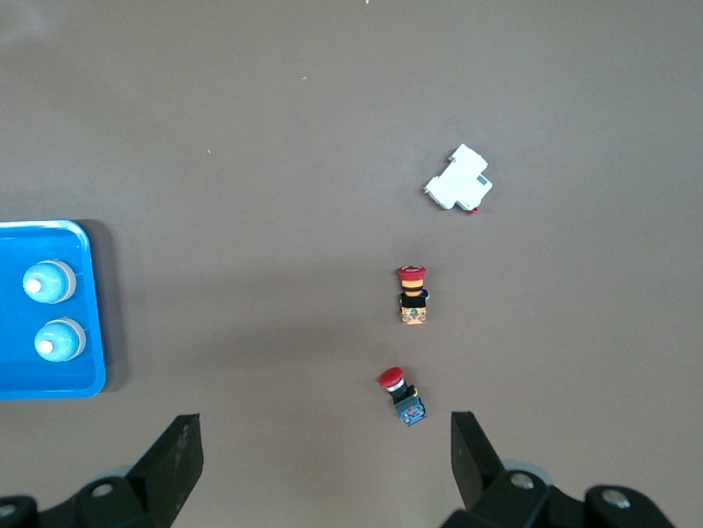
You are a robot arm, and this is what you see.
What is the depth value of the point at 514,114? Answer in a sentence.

The point at 514,114 has a depth from the camera of 565 mm.

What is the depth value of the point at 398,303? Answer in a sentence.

The distance from the camera to the point at 398,303 comes out to 609 mm.

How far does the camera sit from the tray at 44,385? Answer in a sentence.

The range from the camera to the tray at 44,385 is 644 mm.

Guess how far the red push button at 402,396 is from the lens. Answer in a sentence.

The camera is separated from the red push button at 402,396 by 607 mm.

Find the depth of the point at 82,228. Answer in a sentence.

Relative to the camera, the point at 82,228 sits at a depth of 591 mm.

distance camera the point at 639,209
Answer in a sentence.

In camera coordinates, the point at 639,209 has a depth of 572 mm.

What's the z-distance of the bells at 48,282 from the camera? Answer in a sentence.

The depth at the bells at 48,282 is 594 mm.

